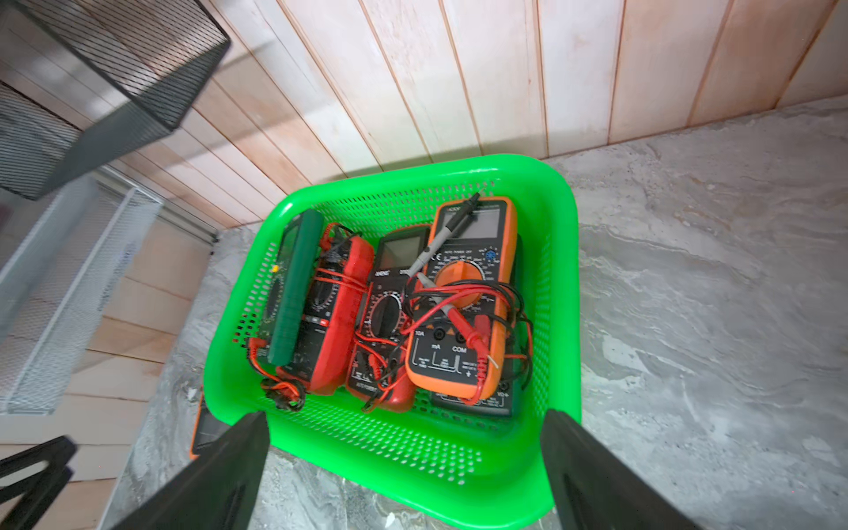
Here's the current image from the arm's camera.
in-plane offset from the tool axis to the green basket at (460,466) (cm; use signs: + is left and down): -3.8, 13.2
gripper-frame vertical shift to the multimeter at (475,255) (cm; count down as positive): 2.7
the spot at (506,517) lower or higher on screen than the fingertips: lower
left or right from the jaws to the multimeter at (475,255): right
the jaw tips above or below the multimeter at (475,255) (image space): below
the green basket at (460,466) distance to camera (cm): 21.4
